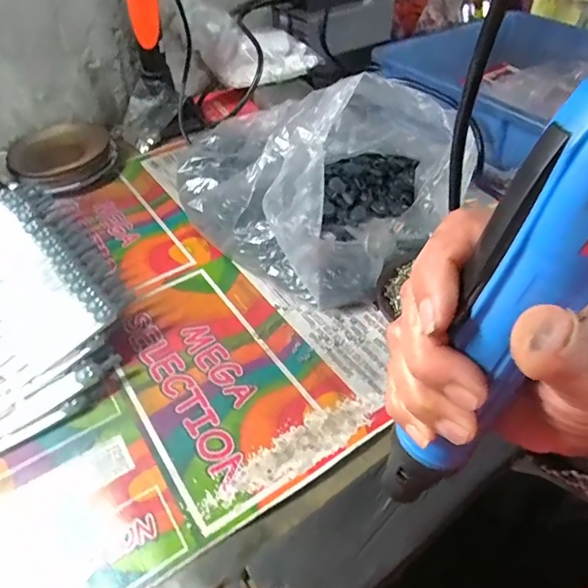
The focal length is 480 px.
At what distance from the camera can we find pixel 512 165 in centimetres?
53.4

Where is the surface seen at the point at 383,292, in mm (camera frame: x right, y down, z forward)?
(76, -2, 411)

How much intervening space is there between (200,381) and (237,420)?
4.6 centimetres

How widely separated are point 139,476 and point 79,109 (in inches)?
20.47

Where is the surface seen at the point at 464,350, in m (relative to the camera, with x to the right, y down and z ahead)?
(0.060, 0.020, 0.169)

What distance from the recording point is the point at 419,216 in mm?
460

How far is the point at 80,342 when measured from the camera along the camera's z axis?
1.189ft

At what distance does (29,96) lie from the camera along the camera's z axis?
0.595 m

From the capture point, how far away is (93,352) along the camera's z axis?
0.364 meters

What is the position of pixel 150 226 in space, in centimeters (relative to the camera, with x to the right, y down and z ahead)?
(-15.1, -7.1, 50.7)

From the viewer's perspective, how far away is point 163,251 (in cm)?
47.7

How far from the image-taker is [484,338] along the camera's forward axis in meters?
0.163

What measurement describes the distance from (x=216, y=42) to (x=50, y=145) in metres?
0.248

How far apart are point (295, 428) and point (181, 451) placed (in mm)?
79

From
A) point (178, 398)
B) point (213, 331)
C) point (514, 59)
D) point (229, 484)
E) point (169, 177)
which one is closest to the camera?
point (229, 484)

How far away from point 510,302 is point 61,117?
0.647 meters

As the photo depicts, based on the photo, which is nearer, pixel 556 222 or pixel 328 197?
pixel 556 222

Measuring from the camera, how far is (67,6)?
57.1cm

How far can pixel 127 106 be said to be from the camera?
24.59 inches

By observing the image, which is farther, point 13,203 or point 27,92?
point 27,92

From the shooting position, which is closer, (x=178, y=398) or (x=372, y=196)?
(x=178, y=398)

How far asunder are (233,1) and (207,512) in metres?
0.696

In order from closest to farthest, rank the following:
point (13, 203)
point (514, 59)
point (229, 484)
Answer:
point (229, 484) → point (13, 203) → point (514, 59)
